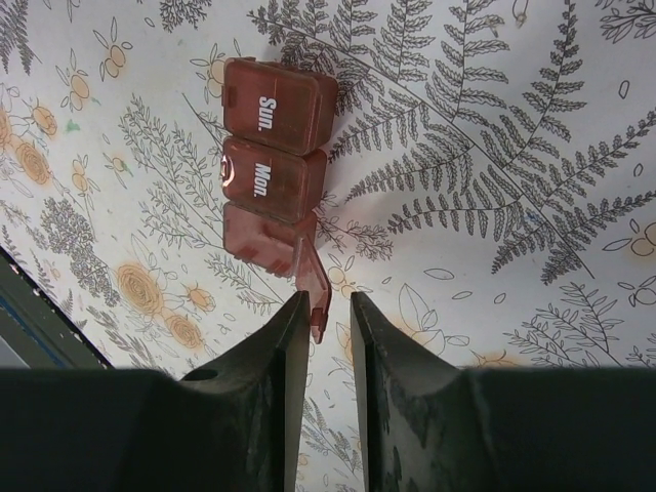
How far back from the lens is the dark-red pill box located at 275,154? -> 152 millimetres
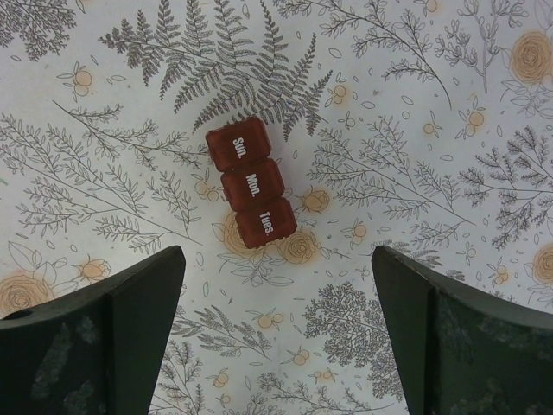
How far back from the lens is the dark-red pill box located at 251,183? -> 230 millimetres
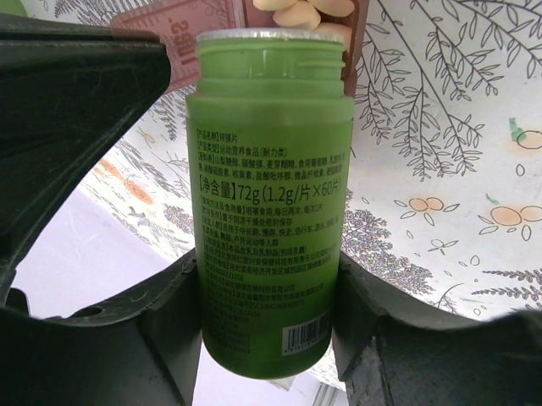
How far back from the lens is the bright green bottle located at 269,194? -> 85 millimetres
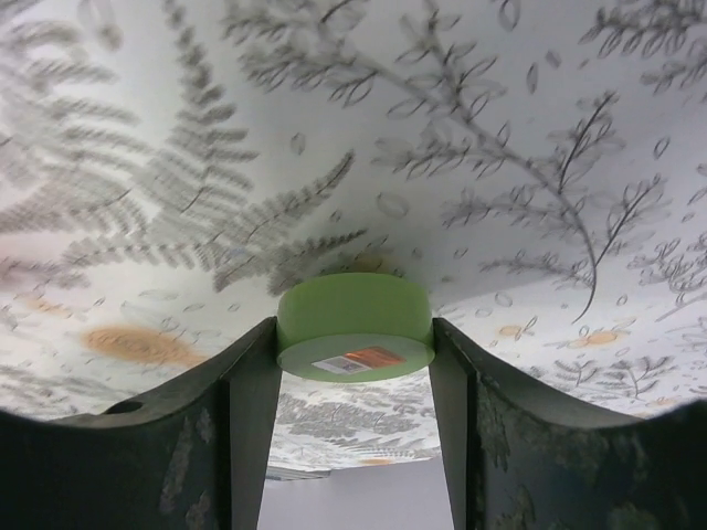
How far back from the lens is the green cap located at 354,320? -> 119 millimetres
